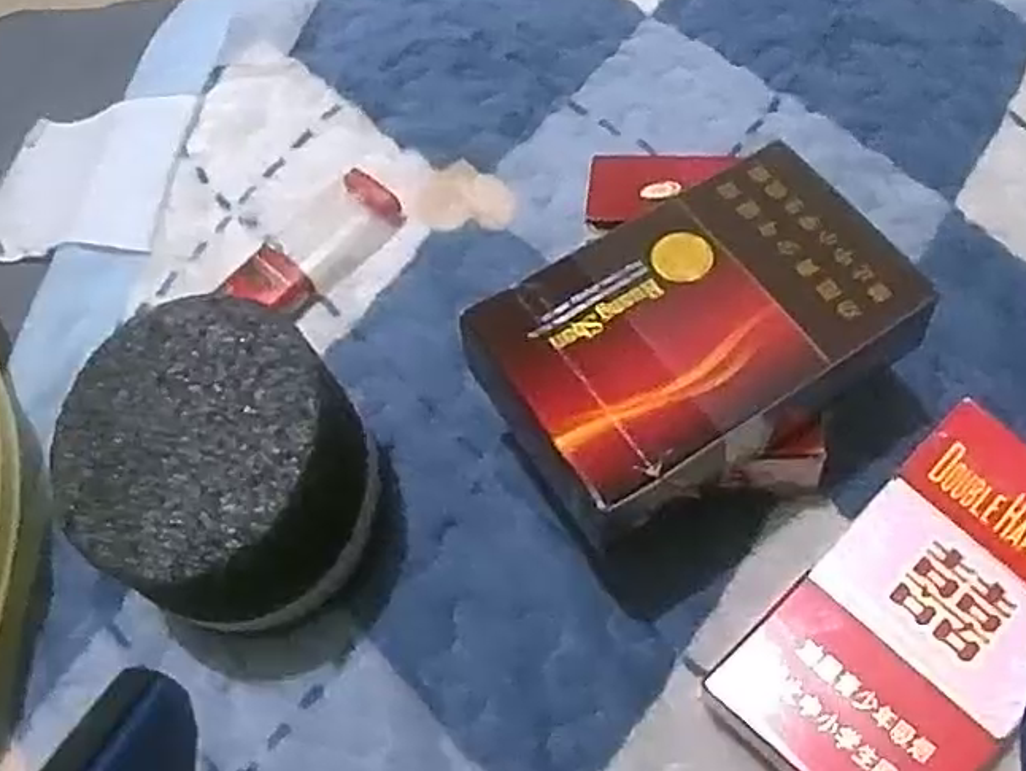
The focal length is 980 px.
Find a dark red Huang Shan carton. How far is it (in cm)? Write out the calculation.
Pixel: (696, 342)
Edge pixels: (515, 438), (880, 232)
Apparent size = √((880 - 515)² + (438 - 232)²) = 419 px
Real size ≈ 9.2 cm
Distance from the camera = focal length · real size / apparent size = 980 · 9.2 / 419 = 21.5 cm
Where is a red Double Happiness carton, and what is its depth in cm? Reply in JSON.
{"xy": [923, 622], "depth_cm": 19.0}
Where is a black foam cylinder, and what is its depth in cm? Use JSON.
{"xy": [210, 488], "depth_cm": 18.5}
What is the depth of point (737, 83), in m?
0.299
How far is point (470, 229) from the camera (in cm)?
26.7
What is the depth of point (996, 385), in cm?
24.1
